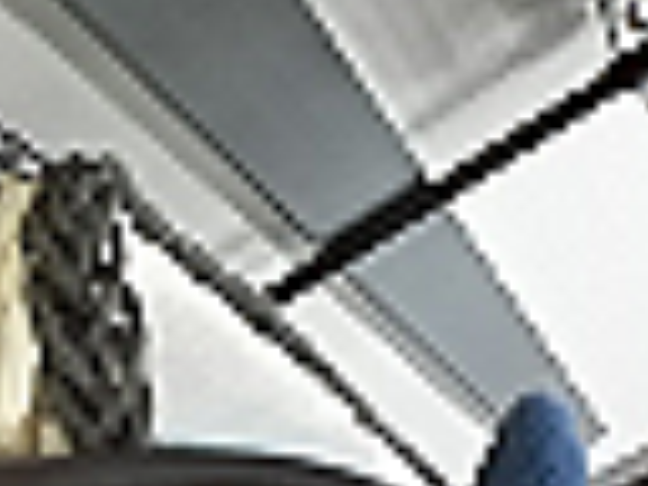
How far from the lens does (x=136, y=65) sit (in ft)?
1.695

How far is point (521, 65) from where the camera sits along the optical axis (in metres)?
0.648

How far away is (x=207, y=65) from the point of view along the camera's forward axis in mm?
532

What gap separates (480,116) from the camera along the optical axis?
0.660 m

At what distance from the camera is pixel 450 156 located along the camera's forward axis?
2.217 ft

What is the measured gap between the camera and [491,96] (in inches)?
25.66
